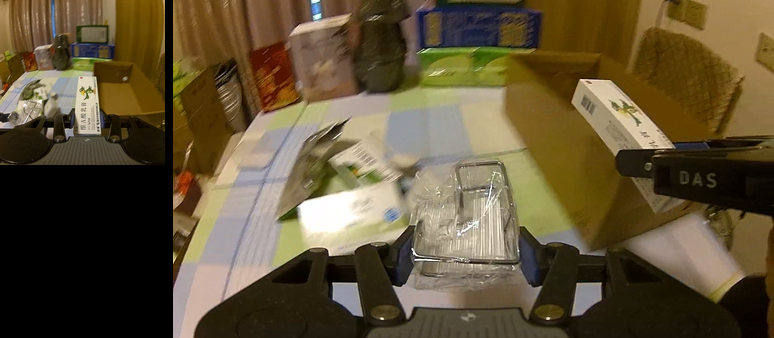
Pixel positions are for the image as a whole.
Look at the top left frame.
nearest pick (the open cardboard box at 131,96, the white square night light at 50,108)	The white square night light.
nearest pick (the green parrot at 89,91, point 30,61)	The green parrot at 89,91.
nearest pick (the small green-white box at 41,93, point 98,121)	Point 98,121.
